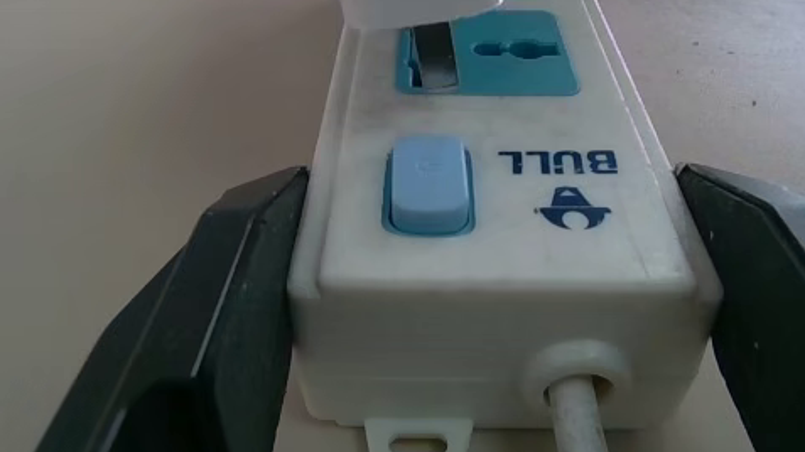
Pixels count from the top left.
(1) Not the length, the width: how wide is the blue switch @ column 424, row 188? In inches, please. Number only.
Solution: 0.5
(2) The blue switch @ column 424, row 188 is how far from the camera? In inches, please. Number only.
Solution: 3.7
